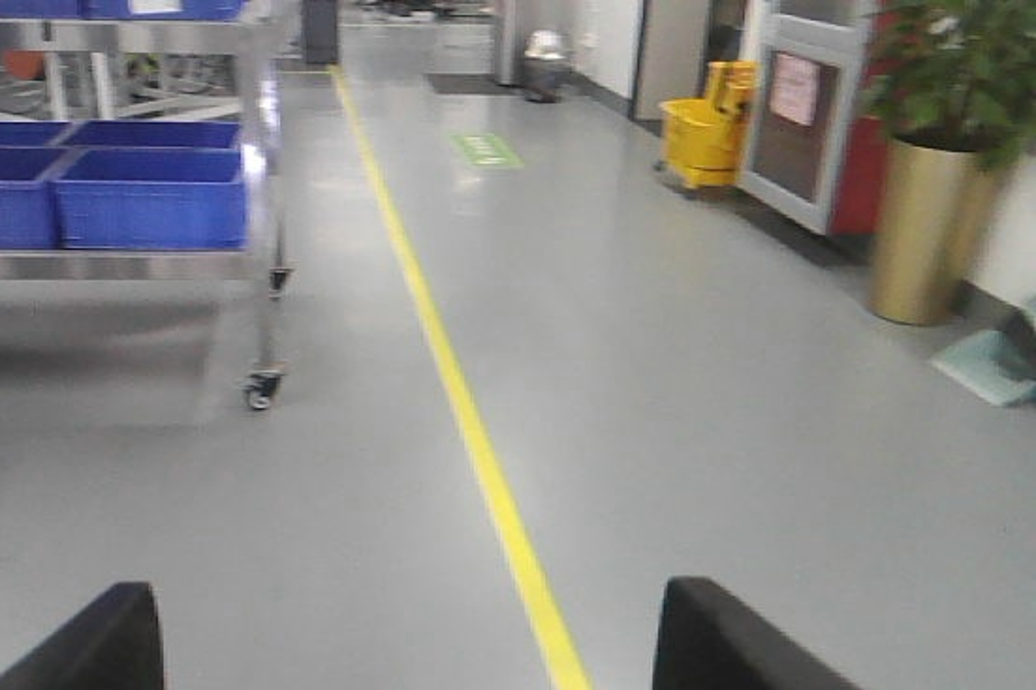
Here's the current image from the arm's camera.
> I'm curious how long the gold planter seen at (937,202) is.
About 0.51 meters, I think.
